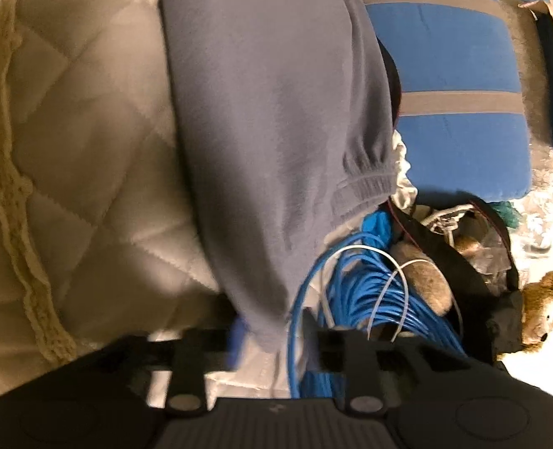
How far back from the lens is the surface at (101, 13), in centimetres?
Approximately 8.0 centimetres.
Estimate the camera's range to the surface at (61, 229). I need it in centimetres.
8.2 centimetres or so.
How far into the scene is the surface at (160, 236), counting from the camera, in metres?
Depth: 0.118 metres.
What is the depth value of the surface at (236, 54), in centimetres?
Around 13.1 centimetres.
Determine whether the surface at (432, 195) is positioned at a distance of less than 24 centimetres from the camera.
No
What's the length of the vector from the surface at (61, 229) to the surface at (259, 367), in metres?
Approximately 0.157 metres.
